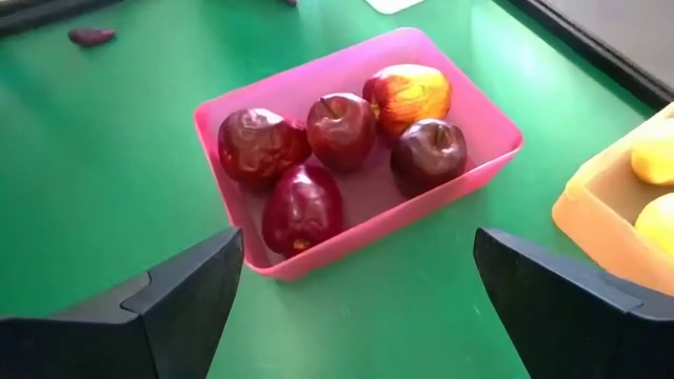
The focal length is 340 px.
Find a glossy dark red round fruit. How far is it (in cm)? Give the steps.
Location: (302, 215)
Edges: (262, 227), (338, 188)
Apparent size = √((338 − 262)² + (227 − 188)²) = 85 px
True size ≈ 7.3 cm
Distance = focal length × true size / apparent size = 340 × 7.3 / 85 = 29.2 cm
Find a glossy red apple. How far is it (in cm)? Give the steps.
Location: (340, 120)
Edges: (341, 93), (341, 171)
Apparent size = 171 − 93 = 78 px
True size ≈ 7.2 cm
Distance = focal length × true size / apparent size = 340 × 7.2 / 78 = 31.4 cm
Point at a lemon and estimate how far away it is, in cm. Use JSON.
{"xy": [654, 225], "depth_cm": 27.8}
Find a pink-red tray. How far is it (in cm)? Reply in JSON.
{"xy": [340, 67], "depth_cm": 37.2}
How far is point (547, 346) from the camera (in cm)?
7.7
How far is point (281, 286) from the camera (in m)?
0.311
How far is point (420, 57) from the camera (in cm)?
37.4
